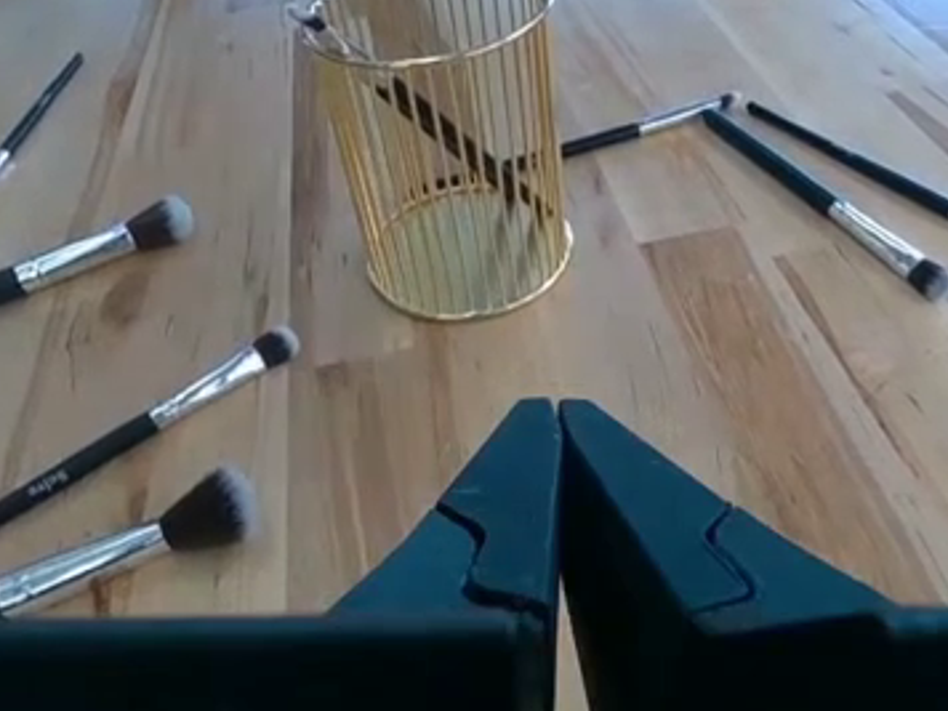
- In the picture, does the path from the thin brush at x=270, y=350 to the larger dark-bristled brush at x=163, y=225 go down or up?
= up
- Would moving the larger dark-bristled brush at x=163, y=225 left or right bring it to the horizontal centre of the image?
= right
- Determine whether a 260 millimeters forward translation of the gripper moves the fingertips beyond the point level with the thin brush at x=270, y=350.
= Yep.
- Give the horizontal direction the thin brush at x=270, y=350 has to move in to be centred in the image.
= right
